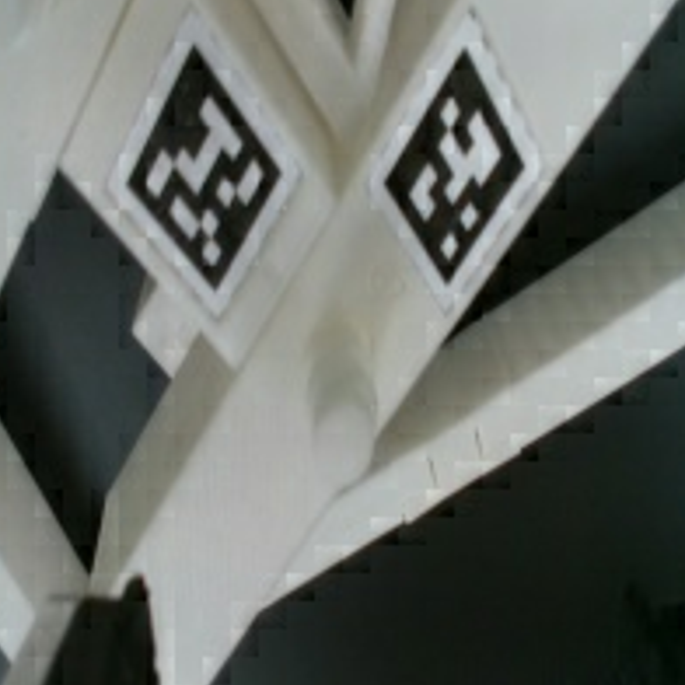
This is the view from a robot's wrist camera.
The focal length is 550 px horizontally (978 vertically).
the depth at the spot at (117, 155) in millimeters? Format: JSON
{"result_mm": 100}
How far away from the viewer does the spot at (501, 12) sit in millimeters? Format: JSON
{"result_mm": 98}
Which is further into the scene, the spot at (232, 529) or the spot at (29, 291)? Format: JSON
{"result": "spot at (29, 291)"}
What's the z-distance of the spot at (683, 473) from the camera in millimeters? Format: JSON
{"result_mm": 287}
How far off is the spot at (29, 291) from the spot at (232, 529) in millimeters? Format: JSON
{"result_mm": 134}
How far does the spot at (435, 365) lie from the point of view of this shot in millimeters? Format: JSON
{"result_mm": 238}
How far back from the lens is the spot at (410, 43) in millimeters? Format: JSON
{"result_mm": 105}
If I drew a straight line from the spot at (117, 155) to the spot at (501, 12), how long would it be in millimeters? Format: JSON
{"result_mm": 70}
